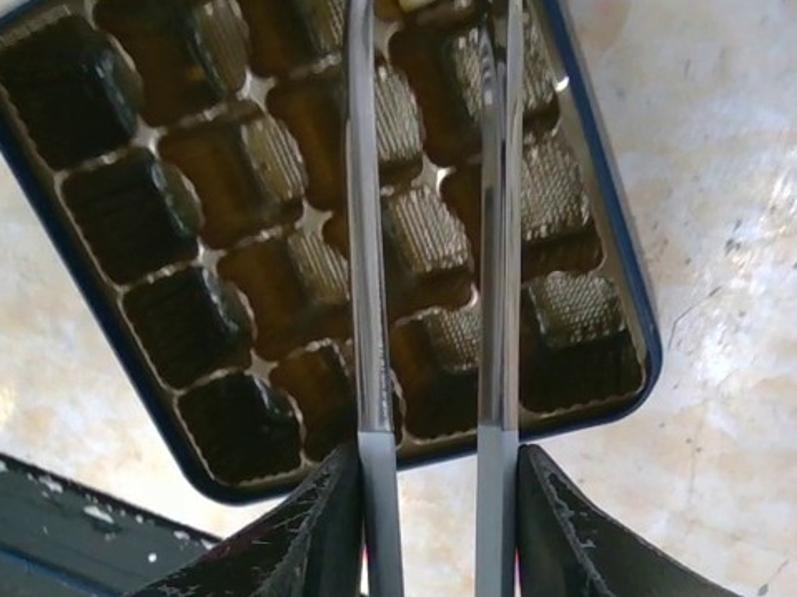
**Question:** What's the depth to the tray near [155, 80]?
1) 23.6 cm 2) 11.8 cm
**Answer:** 1

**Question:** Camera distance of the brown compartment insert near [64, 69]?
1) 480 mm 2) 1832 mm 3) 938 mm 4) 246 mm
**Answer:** 4

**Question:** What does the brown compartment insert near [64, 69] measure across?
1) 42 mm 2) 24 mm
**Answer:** 1

